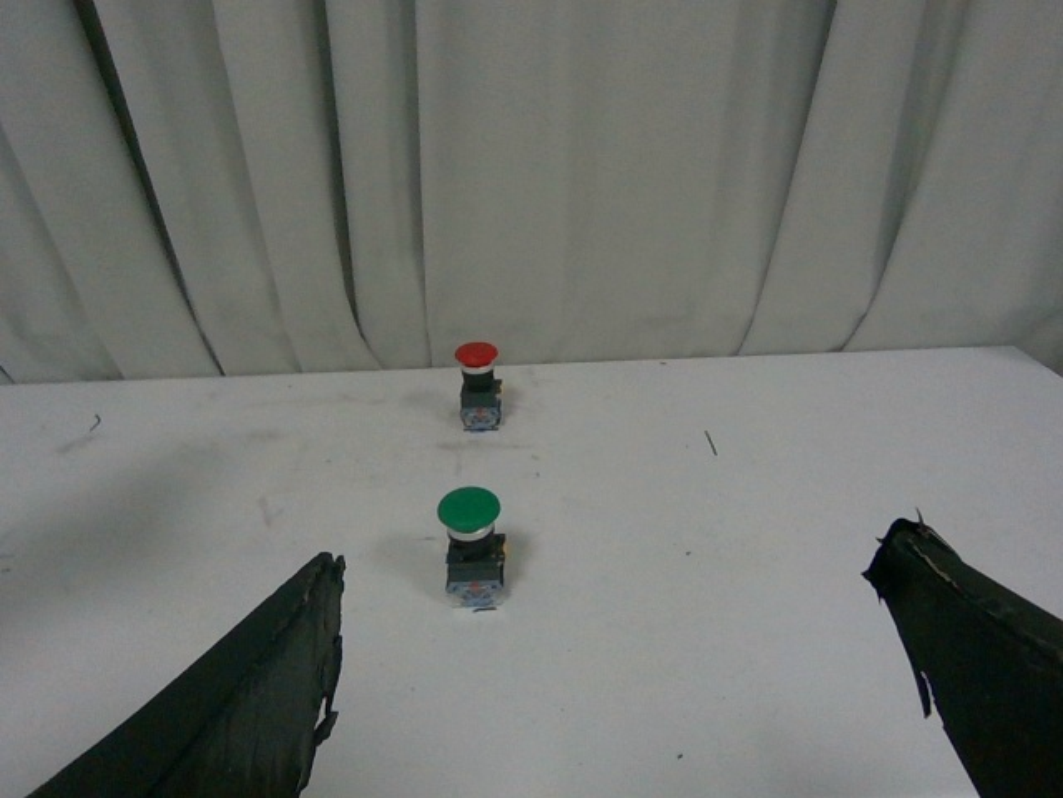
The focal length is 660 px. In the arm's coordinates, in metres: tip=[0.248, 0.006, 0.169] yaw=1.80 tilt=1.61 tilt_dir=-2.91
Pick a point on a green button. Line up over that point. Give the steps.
Green button: at (470, 507)
Spot straight below the gripper: below the image
Offset right in the image ≈ -0.052 m
Offset up in the image ≈ 0.249 m
Image right, in the arm's axes = (cos(yaw), sin(yaw)) = (cos(1.80), sin(1.80)) = (-0.227, 0.974)
Image up, in the arm's axes = (-sin(yaw), cos(yaw)) = (-0.974, -0.227)
Move = offset right × image right + offset up × image up = -0.052 × (-0.227, 0.974) + 0.249 × (-0.974, -0.227) = (-0.231, -0.107) m
Goal = tip + move = (0.248, 0.006) + (-0.231, -0.107) = (0.017, -0.101) m
Length of the move = √((-0.231)² + (-0.107)²) = 0.255 m
Lined up before moving (within 0.02 m)? 0.255 ≥ 0.02, so no
